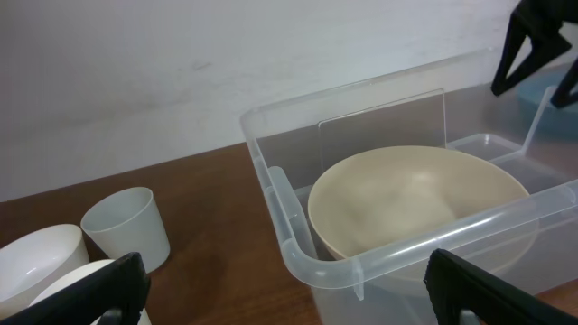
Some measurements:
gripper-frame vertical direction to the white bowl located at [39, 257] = down
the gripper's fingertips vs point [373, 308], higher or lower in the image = higher
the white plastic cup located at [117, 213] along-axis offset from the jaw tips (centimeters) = 21
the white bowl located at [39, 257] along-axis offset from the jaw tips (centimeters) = 21
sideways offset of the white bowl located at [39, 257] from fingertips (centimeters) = left by 32
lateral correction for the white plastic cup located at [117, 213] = left
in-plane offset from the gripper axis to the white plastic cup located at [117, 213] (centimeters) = left by 20 / down by 13
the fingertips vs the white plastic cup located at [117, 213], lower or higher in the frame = lower
